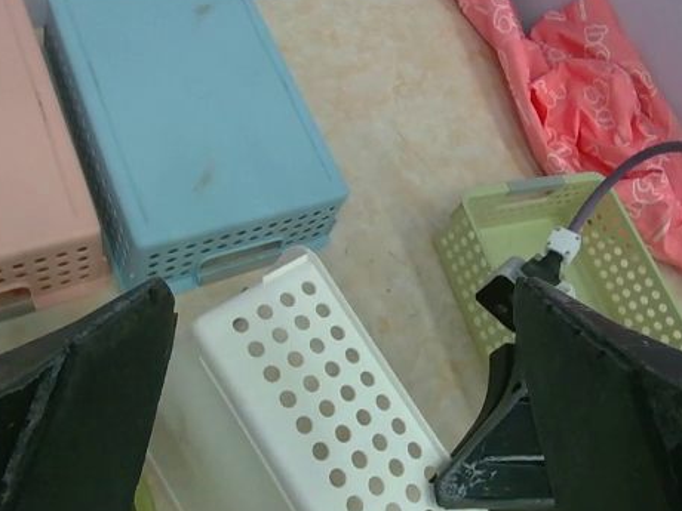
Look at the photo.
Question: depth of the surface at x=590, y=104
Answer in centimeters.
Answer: 72

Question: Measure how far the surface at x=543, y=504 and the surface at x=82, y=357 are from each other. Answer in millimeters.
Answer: 286

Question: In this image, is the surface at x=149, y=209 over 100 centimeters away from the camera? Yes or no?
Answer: No

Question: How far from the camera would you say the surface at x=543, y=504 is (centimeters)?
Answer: 31

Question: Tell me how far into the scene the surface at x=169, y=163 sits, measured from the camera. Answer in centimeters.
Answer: 46

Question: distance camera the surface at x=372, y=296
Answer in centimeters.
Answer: 58

